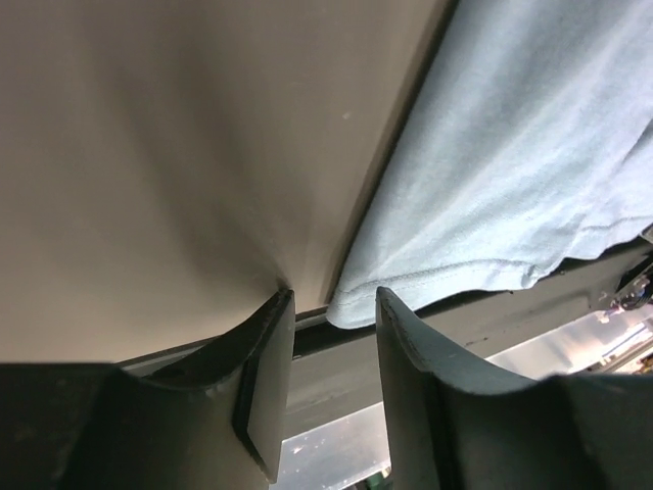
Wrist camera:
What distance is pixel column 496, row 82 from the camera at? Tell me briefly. The distance between the lens and pixel column 496, row 82 is 102 mm.
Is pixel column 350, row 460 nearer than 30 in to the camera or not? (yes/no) Yes
